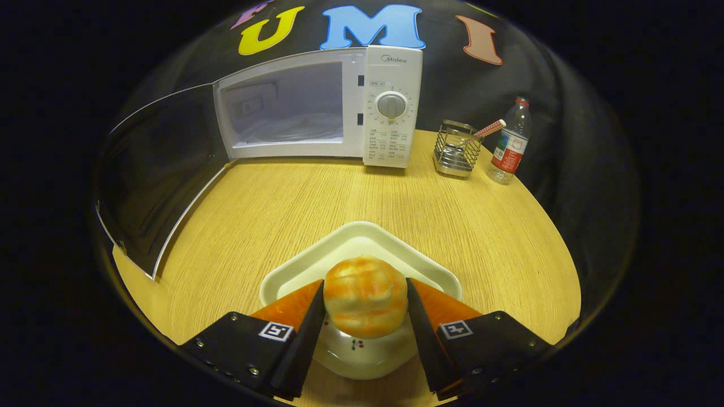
[request] Is the point at (270,146) more remote from the camera than the pale wooden desk at (317,198)? Write 1 for yes and 0 for no.
[reply] 1
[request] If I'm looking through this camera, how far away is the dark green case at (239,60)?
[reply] I can't answer that: there isn't a dark green case in the photo.
[request] Report the depth value at the point at (328,243).
[reply] approx. 19 centimeters
